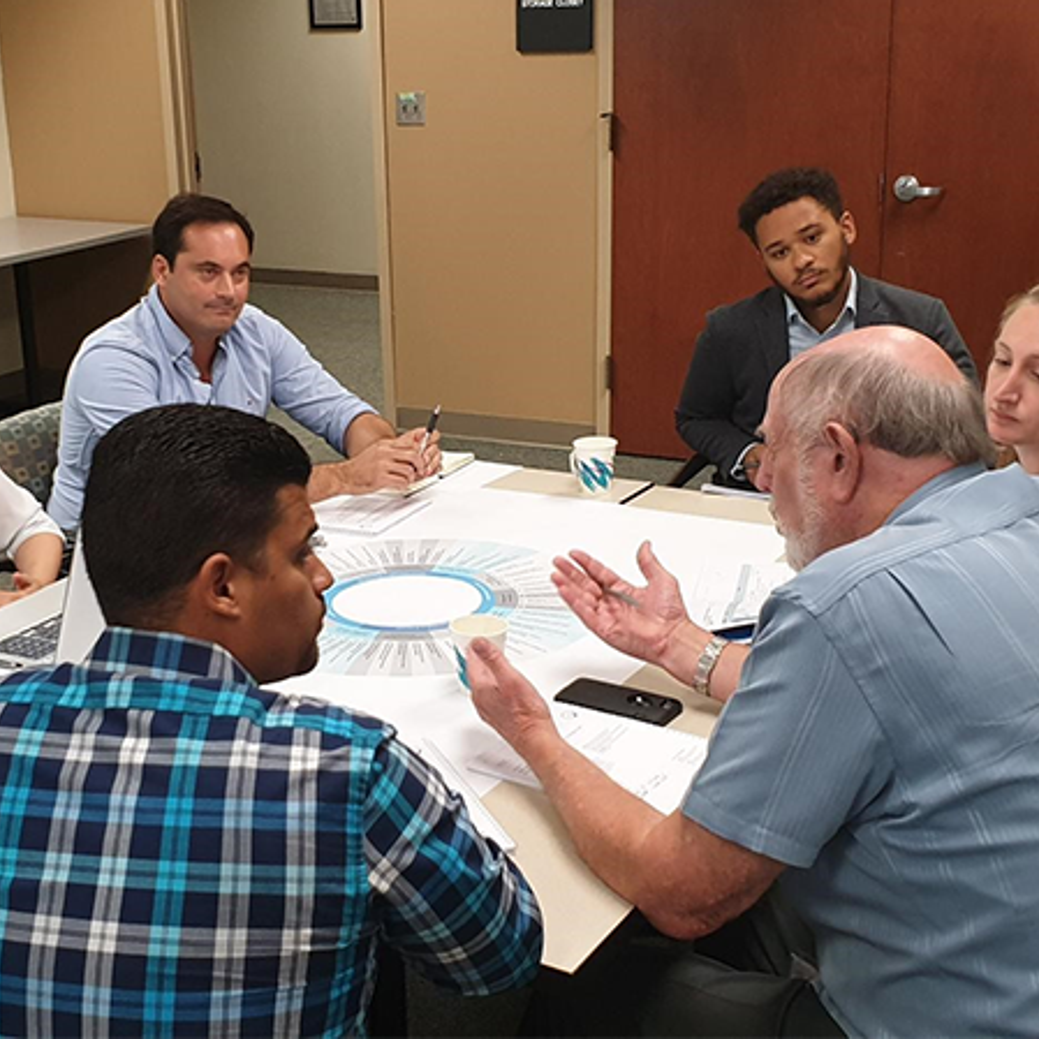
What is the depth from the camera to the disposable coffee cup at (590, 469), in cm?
273.0
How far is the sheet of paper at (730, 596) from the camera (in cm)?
222.3
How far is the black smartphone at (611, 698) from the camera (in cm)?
187.2
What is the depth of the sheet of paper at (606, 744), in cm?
174.6
